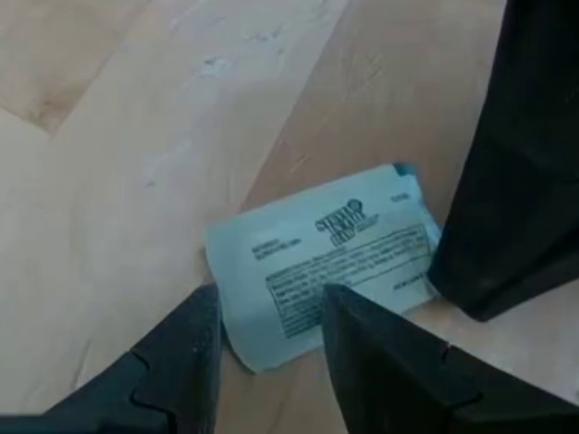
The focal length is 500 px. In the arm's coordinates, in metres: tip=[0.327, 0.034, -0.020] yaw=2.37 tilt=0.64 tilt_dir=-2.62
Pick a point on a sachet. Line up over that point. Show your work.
Sachet: at (331, 258)
Where the gripper would land: (266, 300)
Error right in the picture ≈ 0.013 m
Error up in the picture ≈ 0.008 m
Picture right, in the arm's axes = (cos(yaw), sin(yaw)) = (cos(2.37), sin(2.37)) = (-0.717, 0.697)
Picture up, in the arm's axes = (-sin(yaw), cos(yaw)) = (-0.697, -0.717)
Move = error right × picture right + error up × picture up = 0.013 × (-0.717, 0.697) + 0.008 × (-0.697, -0.717) = (-0.015, 0.003) m
New position = tip + move = (0.327, 0.034) + (-0.015, 0.003) = (0.312, 0.037) m
Distance to move = √((-0.015)² + 0.003²) = 0.015 m
Lined up to begin with (within 0.02 m)? 0.015 < 0.02, so yes
